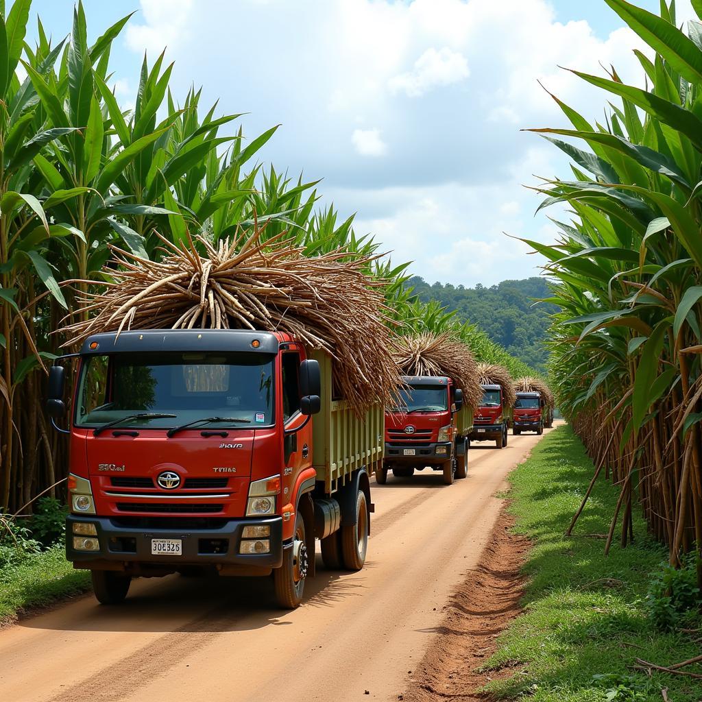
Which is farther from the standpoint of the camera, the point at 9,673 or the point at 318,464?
the point at 318,464

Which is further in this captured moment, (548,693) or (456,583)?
(456,583)

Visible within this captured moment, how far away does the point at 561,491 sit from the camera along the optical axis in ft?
57.7

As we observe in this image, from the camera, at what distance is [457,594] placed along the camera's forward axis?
930 centimetres

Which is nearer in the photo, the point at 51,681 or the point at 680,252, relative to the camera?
the point at 51,681

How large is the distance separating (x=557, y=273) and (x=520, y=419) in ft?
162

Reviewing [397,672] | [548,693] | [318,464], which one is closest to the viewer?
[548,693]

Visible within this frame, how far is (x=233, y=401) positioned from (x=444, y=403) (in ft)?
46.4

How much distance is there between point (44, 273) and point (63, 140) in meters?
2.34

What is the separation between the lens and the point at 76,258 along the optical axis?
34.8ft

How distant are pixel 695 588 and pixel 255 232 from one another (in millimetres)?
5177

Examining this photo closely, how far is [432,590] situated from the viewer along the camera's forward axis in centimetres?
947

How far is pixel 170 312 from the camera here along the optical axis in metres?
9.07

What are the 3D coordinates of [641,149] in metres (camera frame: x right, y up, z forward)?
(2.06, 1.43, 6.39)

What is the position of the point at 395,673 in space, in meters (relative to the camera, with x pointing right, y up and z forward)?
(0.31, -2.29, 6.38)

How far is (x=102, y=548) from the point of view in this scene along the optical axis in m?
7.73

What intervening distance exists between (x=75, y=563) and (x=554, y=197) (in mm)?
5073

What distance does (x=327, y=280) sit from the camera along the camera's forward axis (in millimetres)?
9461

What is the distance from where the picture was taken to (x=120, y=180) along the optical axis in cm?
1156

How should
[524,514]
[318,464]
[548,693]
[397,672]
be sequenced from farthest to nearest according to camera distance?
[524,514] > [318,464] > [397,672] > [548,693]

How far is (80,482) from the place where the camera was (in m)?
7.90

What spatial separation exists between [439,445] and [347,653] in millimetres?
14592

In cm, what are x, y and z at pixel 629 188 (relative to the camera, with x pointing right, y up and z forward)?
(181, 106, 586)
